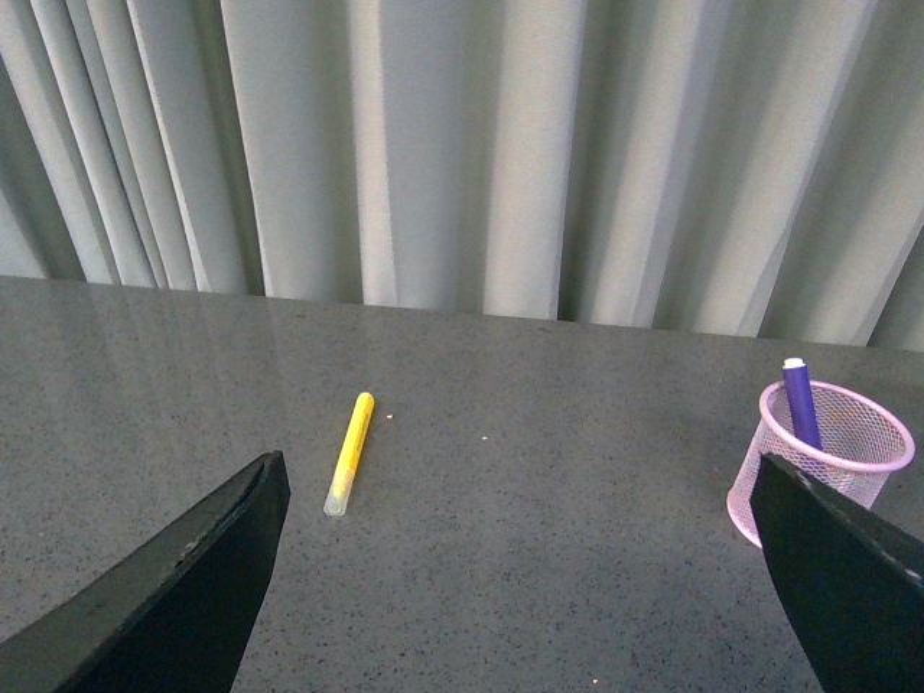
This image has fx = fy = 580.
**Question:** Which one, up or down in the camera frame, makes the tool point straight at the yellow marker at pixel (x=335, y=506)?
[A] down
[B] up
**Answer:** A

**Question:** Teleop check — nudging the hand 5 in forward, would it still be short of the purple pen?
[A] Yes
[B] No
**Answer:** A

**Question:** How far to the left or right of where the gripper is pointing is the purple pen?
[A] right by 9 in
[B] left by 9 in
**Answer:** A

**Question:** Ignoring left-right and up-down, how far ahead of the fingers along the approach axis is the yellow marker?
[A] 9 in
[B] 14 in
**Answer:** A

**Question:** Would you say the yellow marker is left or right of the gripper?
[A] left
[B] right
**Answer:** A

